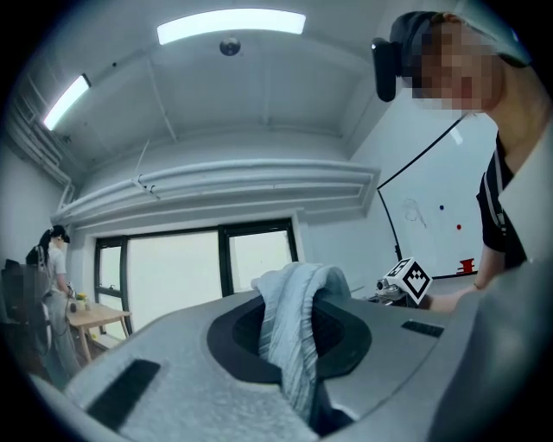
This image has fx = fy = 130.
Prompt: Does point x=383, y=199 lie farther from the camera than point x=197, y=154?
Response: no

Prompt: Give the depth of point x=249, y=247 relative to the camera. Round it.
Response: 1.6m.

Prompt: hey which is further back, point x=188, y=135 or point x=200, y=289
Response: I'd go with point x=188, y=135.

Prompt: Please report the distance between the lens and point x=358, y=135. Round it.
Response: 1.6m from the camera.

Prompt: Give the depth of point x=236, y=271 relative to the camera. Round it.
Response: The camera is 1.5m from point x=236, y=271.

